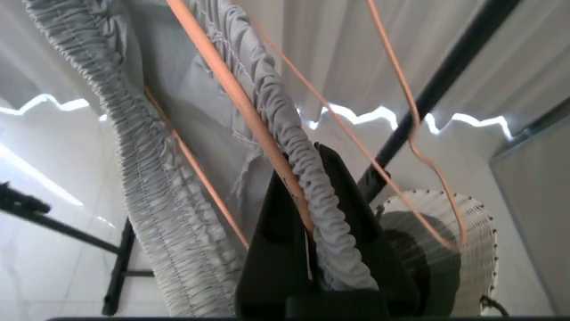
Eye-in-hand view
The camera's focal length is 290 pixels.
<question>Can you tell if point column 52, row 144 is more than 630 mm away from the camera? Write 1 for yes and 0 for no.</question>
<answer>1</answer>
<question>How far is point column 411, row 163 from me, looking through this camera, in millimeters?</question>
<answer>I'd say 1328 mm.</answer>
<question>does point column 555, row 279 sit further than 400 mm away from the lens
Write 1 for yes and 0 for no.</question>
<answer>1</answer>
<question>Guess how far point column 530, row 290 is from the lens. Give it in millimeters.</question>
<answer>It's 1094 mm away.</answer>
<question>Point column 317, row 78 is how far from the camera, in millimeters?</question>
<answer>It's roughly 1163 mm from the lens.</answer>
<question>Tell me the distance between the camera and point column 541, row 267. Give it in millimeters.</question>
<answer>Close to 1122 mm.</answer>
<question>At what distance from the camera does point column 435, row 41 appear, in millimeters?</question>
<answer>Maybe 1036 mm.</answer>
